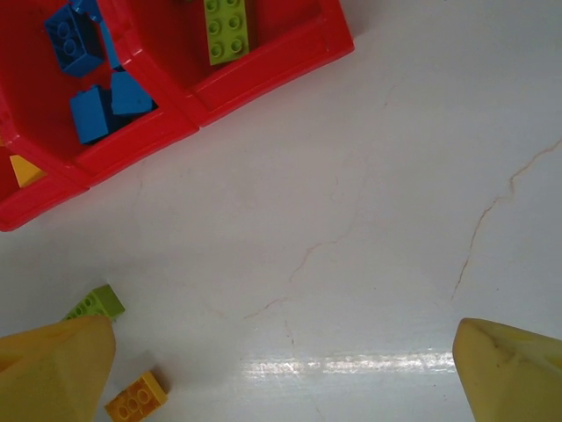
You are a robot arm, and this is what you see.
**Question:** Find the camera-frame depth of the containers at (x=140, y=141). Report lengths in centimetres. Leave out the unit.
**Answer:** 25.8

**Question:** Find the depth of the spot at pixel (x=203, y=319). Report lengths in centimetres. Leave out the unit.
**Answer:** 29.9

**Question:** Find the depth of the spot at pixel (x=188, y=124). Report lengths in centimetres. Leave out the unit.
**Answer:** 24.5

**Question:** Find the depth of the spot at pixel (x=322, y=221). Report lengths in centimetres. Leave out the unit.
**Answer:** 25.5

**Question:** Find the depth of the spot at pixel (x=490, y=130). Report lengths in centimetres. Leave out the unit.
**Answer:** 21.3

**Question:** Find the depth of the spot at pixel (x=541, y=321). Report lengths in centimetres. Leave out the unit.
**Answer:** 21.4

